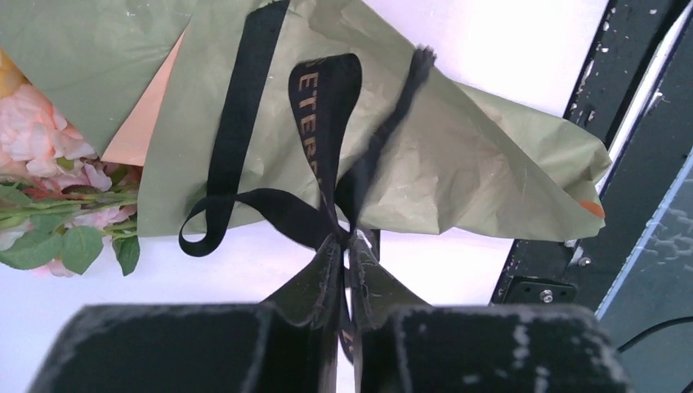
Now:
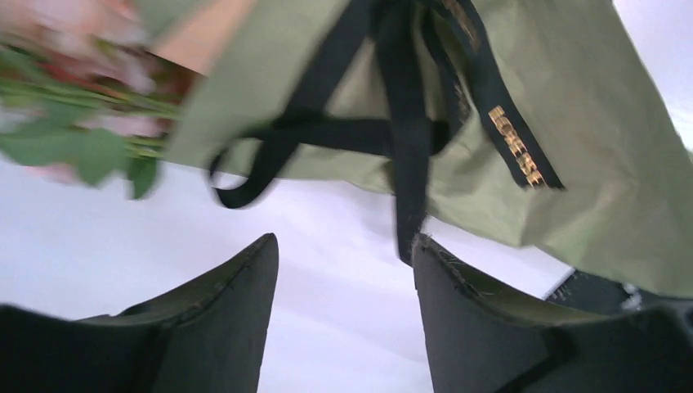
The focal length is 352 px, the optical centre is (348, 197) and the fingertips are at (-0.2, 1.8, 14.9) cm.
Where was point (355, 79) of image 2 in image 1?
[264, 135]
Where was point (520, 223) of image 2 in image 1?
[434, 213]
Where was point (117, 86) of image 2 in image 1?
[82, 190]
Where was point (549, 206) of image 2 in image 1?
[448, 193]
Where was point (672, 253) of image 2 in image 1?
[550, 206]
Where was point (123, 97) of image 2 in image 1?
[90, 197]
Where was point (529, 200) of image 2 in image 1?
[432, 191]
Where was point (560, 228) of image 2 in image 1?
[462, 209]
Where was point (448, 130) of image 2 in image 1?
[339, 154]
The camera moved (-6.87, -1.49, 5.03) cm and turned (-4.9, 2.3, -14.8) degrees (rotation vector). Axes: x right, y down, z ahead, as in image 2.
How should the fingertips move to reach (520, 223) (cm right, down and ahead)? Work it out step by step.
In image 1: (434, 213)
Lens distortion: small
With the camera's turn undone = (434, 213) rotated by (4.9, -2.3, 14.8) degrees = (416, 203)
Disparity in x = 416 - 520 = -104 px
Pixels from centre = 416 - 348 = 68 px
Depth = (focal length · move right - pixels from centre · move ahead) / disparity = (352 · (-6.87) - 68 · 5.03) / (-104) = (-2418.24 - 342.04) / (-104) = -2760.28 / (-104) = 26.5 cm
Right of the camera ≈ 13.1 cm
Down from the camera ≈ 2.0 cm
Offset = (right, down, depth) - fingertips = (13.1, 2.0, 26.5) - (-0.2, 1.8, 14.9) = (13.3, 0.2, 11.6) cm
Between the fingers? no
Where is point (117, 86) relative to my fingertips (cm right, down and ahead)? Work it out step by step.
In image 1: (82, 190)
Lens distortion: small
With the camera's turn undone = (82, 190) rotated by (4.9, -2.3, 14.8) degrees = (70, 86)
Disparity in x = 70 - 117 = -47 px
Pixels from centre = 70 - 348 = -278 px
Depth = (focal length · move right - pixels from centre · move ahead) / disparity = (352 · (-6.87) - (-278) · 5.03) / (-47) = (-2418.24 - (-1398.34)) / (-47) = -1019.9 / (-47) = 21.7 cm
Right of the camera ≈ -14.4 cm
Down from the camera ≈ -6.9 cm
Offset = (right, down, depth) - fingertips = (-14.4, -6.9, 21.7) - (-0.2, 1.8, 14.9) = (-14.2, -8.7, 6.8) cm
Between the fingers? no
